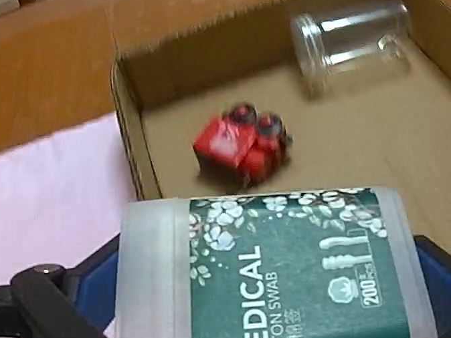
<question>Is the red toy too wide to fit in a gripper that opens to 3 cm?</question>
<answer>yes</answer>
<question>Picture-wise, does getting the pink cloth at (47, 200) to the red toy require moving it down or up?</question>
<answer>up</answer>
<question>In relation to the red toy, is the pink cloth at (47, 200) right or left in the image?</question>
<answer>left</answer>
